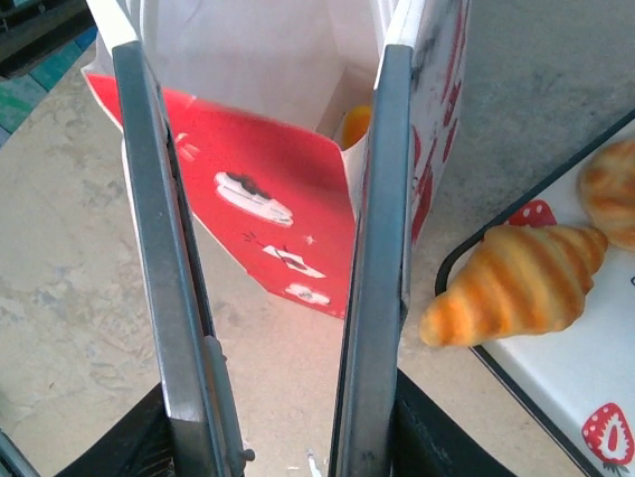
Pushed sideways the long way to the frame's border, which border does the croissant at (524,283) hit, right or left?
left

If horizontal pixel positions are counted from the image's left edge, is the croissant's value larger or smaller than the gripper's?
larger

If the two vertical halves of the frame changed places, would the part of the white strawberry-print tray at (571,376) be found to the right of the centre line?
no

